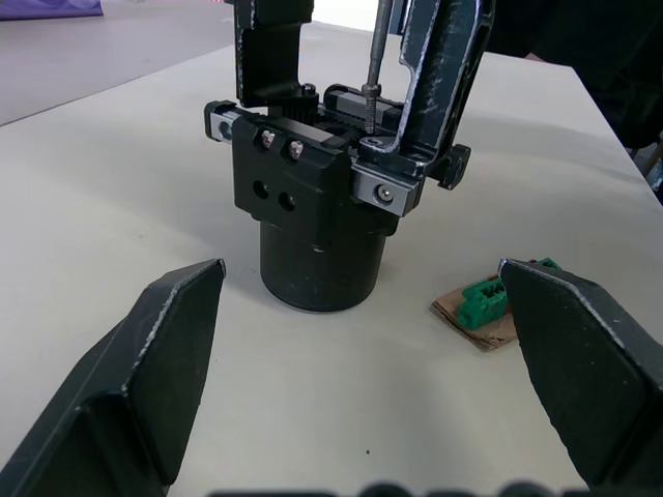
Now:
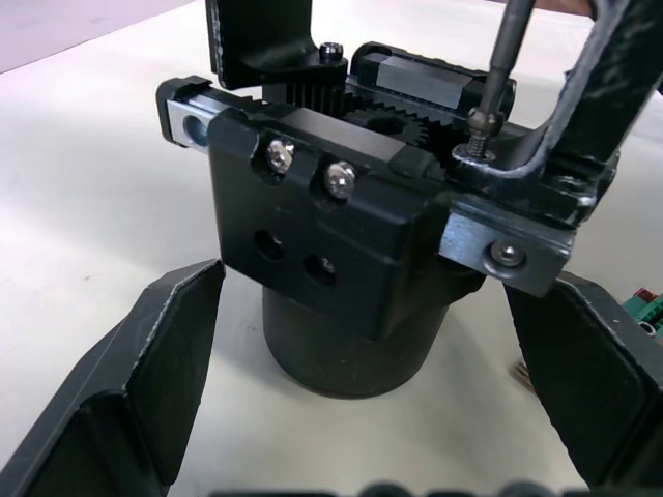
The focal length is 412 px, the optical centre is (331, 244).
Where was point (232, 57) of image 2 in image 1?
[248, 90]
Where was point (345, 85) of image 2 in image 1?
[317, 109]
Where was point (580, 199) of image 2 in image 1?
[418, 163]
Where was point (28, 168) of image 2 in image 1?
[99, 165]
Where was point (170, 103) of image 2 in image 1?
[212, 114]
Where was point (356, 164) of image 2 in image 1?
[304, 142]
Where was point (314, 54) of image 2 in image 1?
[299, 90]
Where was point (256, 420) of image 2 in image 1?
[251, 321]
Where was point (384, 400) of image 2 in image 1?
[339, 316]
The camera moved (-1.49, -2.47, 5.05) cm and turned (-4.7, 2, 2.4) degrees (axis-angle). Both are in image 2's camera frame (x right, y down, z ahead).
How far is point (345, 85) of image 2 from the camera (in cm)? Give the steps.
In image 1: (317, 109)
Lens distortion: small
Without the rotation = (317, 109) rotated by (4.7, -2, -2.4) degrees = (295, 71)
Shift in x = 295 - 345 = -50 px
Pixels from centre = 295 - 331 = -36 px
Depth = (focal length · move right - pixels from centre · move ahead) / shift = (412 · (-1.49) - (-36) · 5.05) / (-50) = (-613.88 - (-181.8)) / (-50) = -432.08 / (-50) = 8.6 cm
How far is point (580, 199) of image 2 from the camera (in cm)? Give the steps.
In image 1: (418, 163)
Lens distortion: small
Without the rotation = (418, 163) rotated by (4.7, -2, -2.4) degrees = (400, 125)
Shift in x = 400 - 580 = -180 px
Pixels from centre = 400 - 331 = 69 px
Depth = (focal length · move right - pixels from centre · move ahead) / shift = (412 · (-1.49) - 69 · 5.05) / (-180) = (-613.88 - 348.45) / (-180) = -962.33 / (-180) = 5.3 cm
